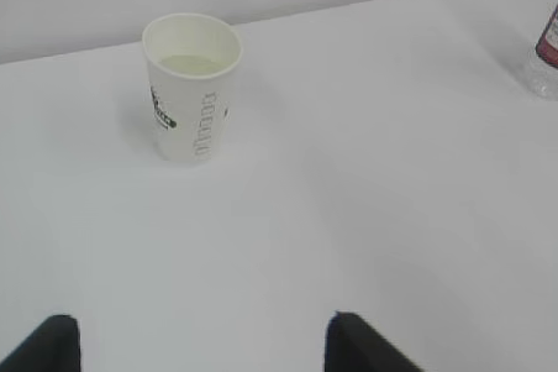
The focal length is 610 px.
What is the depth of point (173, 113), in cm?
51.7
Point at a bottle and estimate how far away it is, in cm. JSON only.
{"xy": [554, 71], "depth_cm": 62.5}
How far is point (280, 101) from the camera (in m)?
0.640
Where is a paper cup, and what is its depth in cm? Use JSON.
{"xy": [193, 50], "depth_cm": 55.3}
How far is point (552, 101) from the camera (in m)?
0.645
